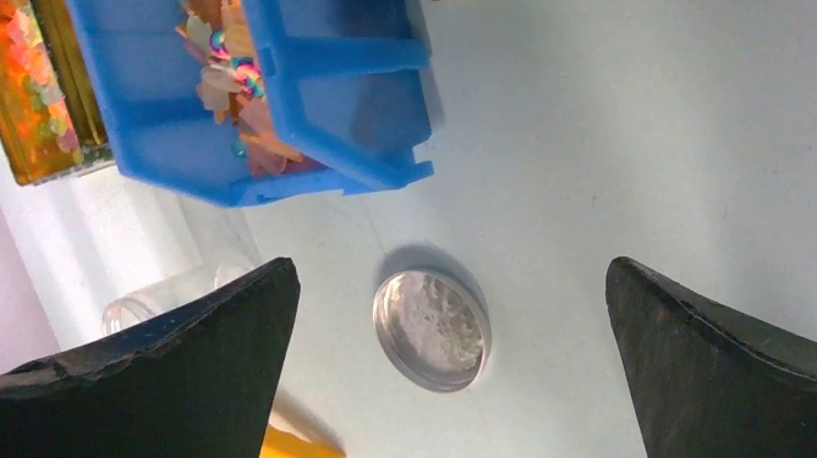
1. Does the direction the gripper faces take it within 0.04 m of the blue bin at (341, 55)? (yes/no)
No
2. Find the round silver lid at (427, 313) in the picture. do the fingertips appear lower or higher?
Higher
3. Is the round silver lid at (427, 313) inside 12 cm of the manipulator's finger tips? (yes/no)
No
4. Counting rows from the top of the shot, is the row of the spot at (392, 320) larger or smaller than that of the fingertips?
Larger
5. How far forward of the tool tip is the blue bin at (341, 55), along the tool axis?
Roughly 122 mm
